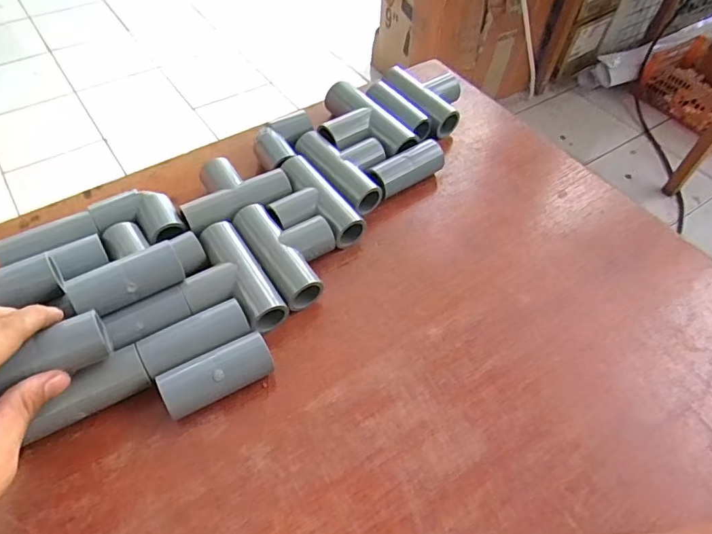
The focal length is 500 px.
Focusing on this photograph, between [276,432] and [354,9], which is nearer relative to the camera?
[276,432]

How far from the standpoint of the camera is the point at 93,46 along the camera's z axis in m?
1.804

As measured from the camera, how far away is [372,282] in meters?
0.383

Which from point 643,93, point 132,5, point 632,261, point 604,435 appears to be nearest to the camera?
point 604,435

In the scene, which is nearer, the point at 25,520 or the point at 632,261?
the point at 25,520

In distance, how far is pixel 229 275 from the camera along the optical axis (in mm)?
347

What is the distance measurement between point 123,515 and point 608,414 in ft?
0.995

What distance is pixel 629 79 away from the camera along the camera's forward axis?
1675 mm

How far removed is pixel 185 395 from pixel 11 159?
1.492 metres

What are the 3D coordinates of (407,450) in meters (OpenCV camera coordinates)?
(0.031, 0.113, 0.311)

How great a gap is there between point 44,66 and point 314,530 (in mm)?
1992

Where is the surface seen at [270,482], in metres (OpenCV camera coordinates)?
(-0.050, 0.126, 0.293)

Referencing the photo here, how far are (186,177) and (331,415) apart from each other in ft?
0.808

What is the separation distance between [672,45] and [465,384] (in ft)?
6.009

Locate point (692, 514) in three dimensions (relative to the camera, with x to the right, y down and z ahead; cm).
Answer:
(19.3, 14.2, 30.0)

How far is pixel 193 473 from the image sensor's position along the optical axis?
29.1 centimetres

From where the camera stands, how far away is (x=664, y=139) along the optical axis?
5.277ft

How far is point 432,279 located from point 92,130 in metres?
1.491

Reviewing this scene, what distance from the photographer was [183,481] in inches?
11.35

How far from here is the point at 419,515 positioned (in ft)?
0.952

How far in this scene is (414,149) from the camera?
0.438 meters

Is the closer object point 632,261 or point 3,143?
point 632,261

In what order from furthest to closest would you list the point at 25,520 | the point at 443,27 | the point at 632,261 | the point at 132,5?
the point at 132,5, the point at 443,27, the point at 632,261, the point at 25,520
